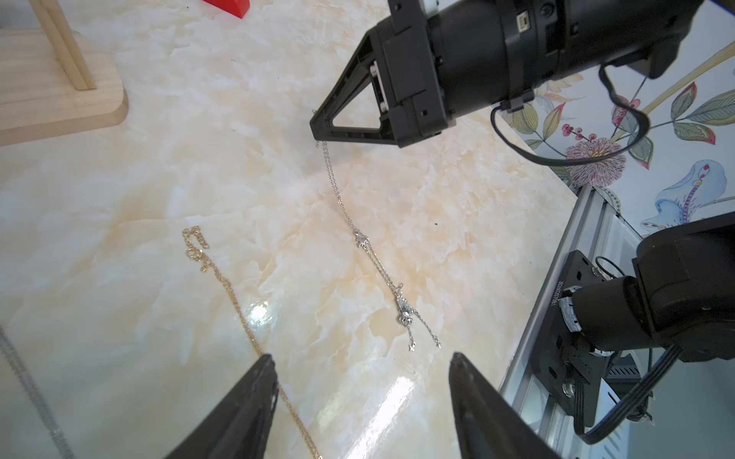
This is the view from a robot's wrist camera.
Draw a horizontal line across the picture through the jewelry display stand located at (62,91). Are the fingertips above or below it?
below
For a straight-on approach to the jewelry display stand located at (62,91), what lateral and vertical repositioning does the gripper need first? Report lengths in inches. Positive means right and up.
[-8.2, +3.3]
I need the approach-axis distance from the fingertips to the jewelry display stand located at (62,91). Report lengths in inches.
5.3
